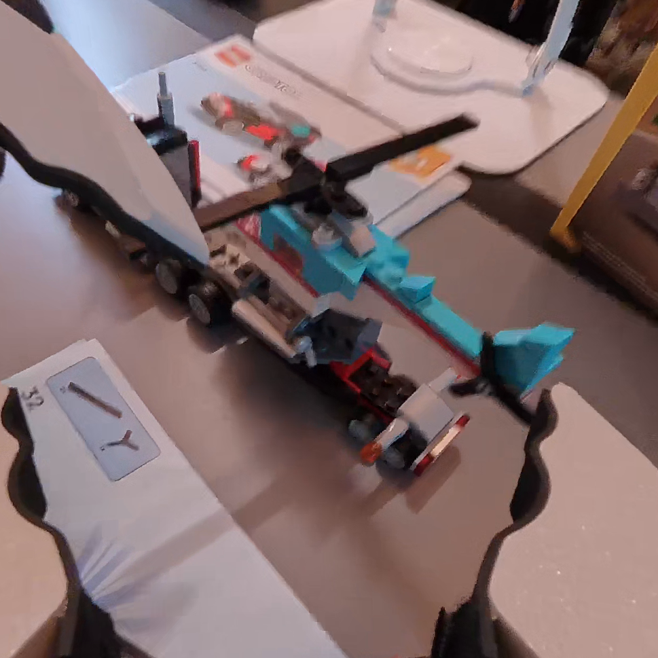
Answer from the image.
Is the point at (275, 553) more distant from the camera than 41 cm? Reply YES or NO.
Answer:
NO
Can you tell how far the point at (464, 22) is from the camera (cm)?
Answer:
48.5 cm
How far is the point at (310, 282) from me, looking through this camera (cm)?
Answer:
19.1 cm
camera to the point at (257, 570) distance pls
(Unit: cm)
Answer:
17.7 cm
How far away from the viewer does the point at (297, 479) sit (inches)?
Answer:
8.1 in
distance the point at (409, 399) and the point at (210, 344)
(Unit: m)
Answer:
0.093 m
